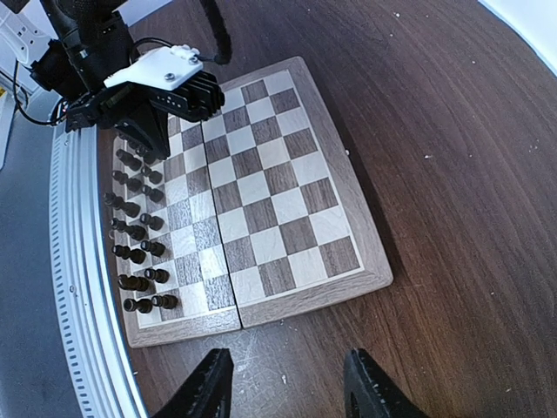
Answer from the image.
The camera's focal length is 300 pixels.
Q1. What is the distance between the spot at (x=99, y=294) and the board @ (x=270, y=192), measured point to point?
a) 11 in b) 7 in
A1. a)

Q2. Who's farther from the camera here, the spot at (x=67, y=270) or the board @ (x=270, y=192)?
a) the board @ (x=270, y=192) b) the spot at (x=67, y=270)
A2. b)

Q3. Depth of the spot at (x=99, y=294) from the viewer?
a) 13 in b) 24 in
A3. a)

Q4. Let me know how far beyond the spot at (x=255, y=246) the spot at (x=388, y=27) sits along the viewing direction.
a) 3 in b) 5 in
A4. a)

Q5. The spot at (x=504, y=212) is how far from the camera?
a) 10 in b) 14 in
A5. a)

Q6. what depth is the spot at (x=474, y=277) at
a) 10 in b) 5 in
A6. a)

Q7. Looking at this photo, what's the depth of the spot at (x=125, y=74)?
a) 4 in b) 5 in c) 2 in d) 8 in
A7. d)

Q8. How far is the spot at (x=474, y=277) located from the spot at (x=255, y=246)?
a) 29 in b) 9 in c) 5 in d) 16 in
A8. b)

